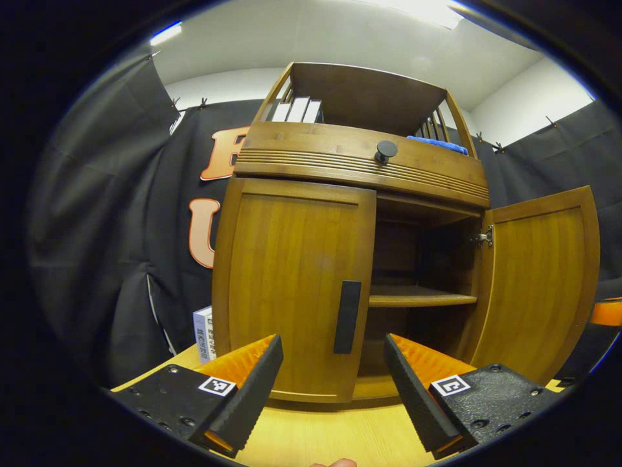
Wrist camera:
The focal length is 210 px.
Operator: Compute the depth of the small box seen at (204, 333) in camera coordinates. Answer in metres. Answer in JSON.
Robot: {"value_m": 0.433}
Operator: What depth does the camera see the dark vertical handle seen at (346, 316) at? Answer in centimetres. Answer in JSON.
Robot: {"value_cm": 30.5}
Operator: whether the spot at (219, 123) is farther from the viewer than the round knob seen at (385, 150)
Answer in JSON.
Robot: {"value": true}
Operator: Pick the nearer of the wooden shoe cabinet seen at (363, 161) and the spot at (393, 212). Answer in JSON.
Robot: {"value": "wooden shoe cabinet seen at (363, 161)"}
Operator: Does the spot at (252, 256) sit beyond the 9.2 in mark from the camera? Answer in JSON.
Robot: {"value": true}
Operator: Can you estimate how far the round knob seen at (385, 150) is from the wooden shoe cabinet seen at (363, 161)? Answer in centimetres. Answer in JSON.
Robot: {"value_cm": 5.0}
